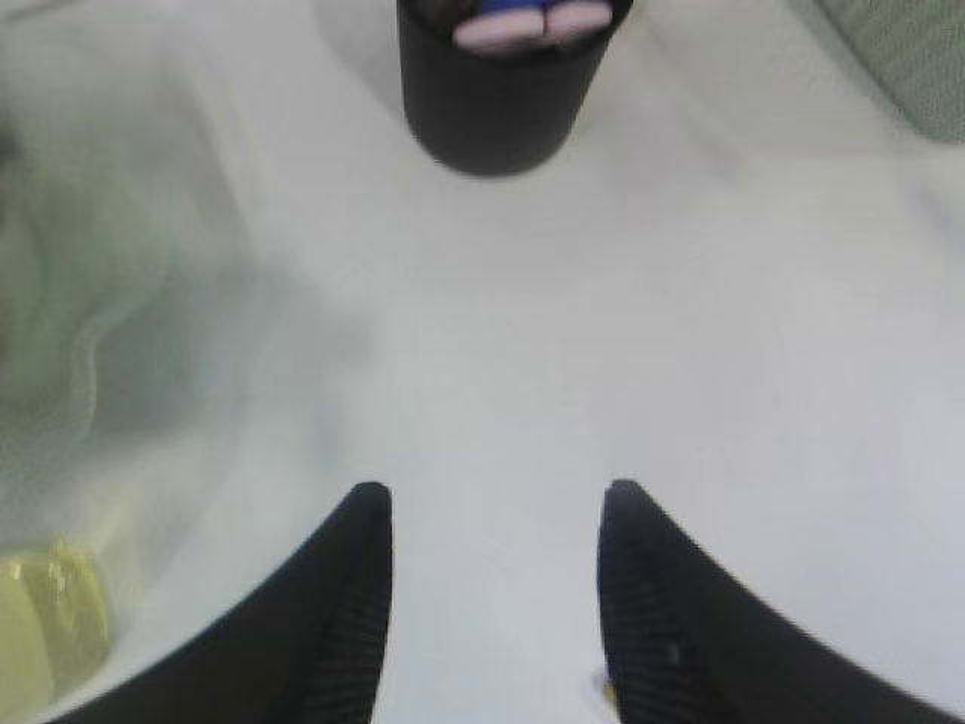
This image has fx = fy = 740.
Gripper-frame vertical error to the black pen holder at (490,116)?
5.0 centimeters up
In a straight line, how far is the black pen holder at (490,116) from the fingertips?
around 19.3 centimeters
